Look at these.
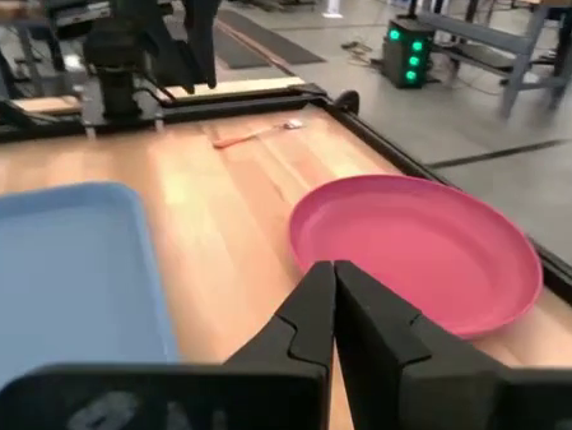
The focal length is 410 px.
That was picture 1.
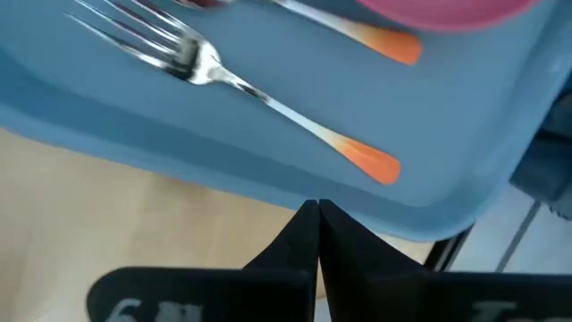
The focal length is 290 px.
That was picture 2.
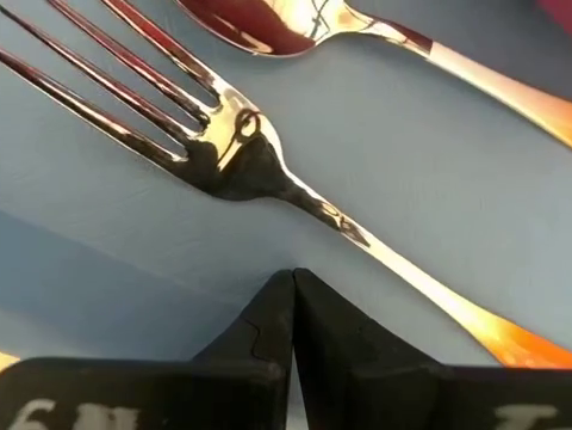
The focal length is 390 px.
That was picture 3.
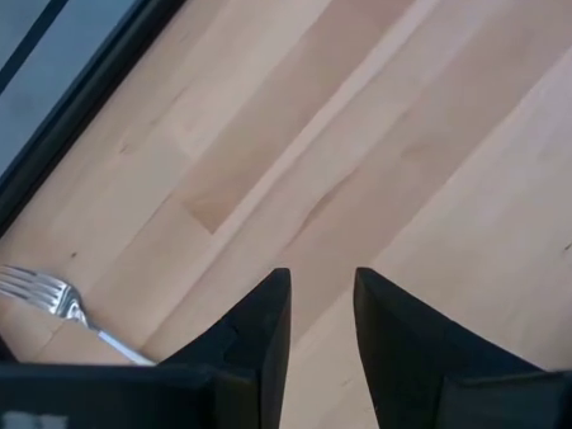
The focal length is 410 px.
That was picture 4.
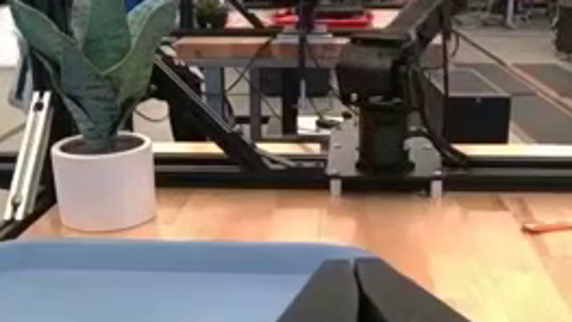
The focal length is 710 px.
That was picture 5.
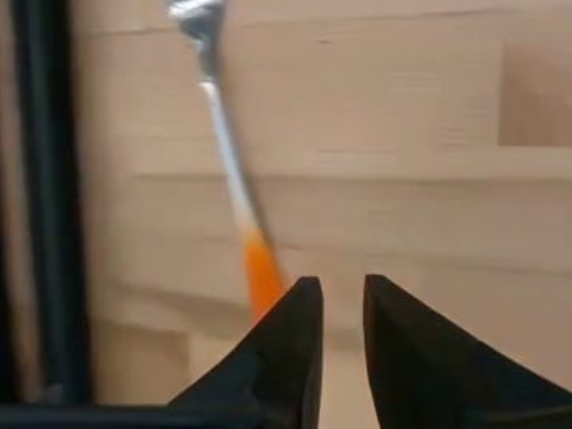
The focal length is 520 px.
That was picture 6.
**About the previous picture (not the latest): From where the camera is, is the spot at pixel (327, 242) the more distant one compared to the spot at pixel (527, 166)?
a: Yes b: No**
b

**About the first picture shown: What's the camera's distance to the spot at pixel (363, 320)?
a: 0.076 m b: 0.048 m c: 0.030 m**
a

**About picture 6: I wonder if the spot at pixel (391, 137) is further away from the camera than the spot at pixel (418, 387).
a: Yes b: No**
a

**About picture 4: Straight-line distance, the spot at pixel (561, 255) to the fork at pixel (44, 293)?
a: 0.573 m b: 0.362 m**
b

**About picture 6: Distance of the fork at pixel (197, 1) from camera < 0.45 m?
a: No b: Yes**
b

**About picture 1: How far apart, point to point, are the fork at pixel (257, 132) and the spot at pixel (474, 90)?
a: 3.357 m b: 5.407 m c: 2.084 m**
a

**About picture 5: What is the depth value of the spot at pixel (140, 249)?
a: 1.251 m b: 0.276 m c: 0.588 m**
c

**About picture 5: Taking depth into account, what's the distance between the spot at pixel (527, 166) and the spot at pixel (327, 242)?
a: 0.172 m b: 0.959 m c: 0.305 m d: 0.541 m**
c

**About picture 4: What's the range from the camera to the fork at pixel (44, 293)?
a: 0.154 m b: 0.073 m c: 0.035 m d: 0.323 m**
d

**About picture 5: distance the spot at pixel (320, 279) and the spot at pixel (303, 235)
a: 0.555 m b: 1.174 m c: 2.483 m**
a

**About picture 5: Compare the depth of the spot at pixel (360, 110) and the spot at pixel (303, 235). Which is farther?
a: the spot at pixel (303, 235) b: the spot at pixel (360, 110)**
b

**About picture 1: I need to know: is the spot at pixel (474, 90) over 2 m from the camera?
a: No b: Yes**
b

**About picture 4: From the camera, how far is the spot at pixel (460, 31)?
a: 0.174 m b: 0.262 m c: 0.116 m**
b

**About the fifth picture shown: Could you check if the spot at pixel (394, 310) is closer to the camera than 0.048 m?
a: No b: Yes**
a

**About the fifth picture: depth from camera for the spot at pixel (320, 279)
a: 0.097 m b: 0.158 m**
a

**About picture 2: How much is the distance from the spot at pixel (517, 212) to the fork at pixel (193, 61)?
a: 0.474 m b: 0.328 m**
b

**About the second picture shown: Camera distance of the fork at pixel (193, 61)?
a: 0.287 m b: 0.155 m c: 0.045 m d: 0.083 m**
b

